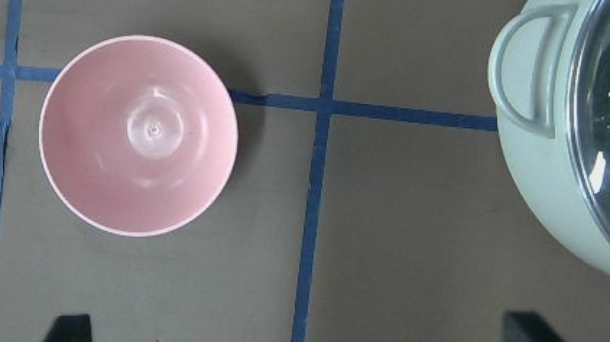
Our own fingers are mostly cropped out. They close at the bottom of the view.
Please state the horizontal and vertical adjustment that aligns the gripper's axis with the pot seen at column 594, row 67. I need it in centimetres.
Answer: 17.6 right, then 4.9 up
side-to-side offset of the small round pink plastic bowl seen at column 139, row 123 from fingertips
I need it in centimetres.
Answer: 8.8 left
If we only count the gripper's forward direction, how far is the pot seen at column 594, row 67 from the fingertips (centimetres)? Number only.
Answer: 20.0
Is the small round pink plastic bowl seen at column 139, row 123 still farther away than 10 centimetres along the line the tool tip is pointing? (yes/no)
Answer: yes
